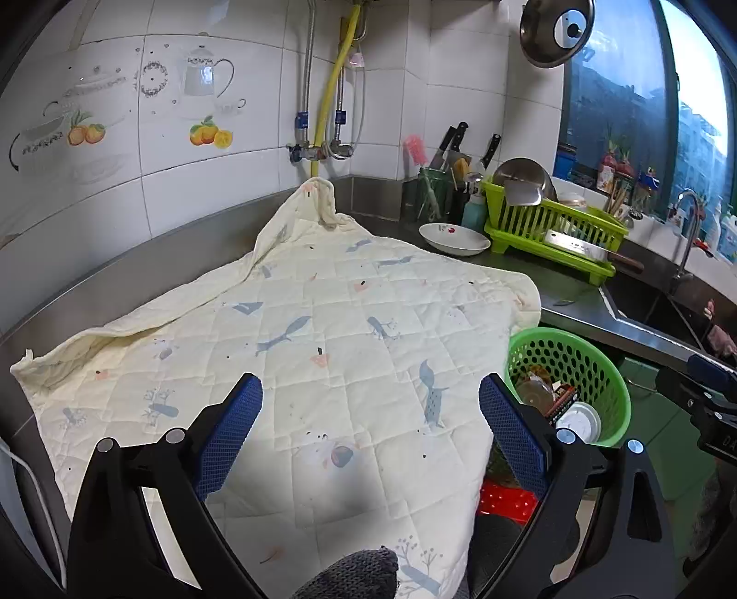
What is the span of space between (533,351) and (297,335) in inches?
16.83

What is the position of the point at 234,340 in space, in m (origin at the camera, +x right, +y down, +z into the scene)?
(-0.180, 0.057, 0.343)

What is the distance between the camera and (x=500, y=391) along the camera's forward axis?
9.5cm

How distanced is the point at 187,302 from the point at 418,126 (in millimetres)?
848

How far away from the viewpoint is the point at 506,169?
2.041ft

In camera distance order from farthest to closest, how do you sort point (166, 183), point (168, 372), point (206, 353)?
point (166, 183) → point (206, 353) → point (168, 372)

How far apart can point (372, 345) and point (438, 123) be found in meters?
0.86

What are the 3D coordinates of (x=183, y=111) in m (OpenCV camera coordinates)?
(-0.306, -0.304, 0.312)

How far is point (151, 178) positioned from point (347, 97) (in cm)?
59.0

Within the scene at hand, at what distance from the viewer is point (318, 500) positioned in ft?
0.62

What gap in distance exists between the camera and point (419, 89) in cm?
72.9

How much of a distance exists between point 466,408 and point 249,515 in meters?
0.24

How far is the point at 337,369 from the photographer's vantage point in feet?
1.04

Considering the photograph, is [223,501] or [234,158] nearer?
[223,501]

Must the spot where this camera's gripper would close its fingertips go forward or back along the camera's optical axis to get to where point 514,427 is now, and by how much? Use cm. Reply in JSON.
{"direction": "back", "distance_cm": 5.0}

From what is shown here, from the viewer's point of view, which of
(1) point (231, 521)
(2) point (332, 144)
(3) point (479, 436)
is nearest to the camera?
(1) point (231, 521)

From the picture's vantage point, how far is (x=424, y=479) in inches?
8.25

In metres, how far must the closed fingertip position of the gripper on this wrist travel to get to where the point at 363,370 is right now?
0.20

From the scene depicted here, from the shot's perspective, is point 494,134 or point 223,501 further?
point 494,134

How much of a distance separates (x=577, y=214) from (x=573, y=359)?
1.095ft

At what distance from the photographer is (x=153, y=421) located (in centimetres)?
21.6

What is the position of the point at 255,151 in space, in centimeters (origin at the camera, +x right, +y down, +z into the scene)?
(-23.7, -30.0, 49.6)

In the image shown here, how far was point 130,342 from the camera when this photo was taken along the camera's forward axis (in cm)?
29.8

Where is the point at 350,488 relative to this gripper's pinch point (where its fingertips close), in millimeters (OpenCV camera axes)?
(-16, 126, 70)

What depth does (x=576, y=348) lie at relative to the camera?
439 mm

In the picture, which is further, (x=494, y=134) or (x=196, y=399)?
(x=494, y=134)

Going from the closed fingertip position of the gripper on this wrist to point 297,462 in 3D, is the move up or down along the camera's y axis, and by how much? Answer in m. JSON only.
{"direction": "down", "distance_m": 0.112}
